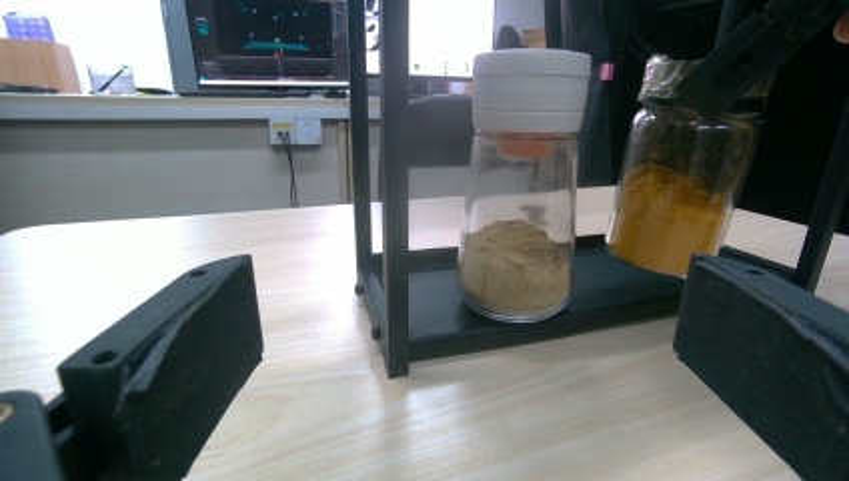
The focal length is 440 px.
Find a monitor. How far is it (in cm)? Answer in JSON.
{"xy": [257, 45], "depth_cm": 171.4}
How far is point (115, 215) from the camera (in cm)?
142.1
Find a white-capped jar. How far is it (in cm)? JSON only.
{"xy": [529, 97], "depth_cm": 22.8}
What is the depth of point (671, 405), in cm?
21.7
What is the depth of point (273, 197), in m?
1.582
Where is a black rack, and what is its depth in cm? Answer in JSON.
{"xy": [425, 325], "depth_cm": 26.5}
